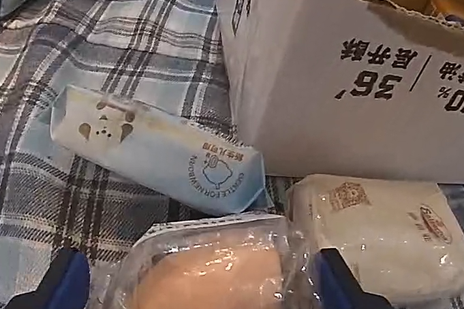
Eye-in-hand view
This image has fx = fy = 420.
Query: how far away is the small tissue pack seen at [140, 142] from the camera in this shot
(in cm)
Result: Depth: 13.7 cm.
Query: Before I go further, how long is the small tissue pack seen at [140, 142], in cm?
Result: It comes to about 8.2 cm.
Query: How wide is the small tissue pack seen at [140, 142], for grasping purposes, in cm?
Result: It measures about 2.6 cm.
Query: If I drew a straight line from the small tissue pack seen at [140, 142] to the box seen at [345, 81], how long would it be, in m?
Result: Close to 0.074 m.
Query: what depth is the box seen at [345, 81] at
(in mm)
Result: Maybe 141 mm.
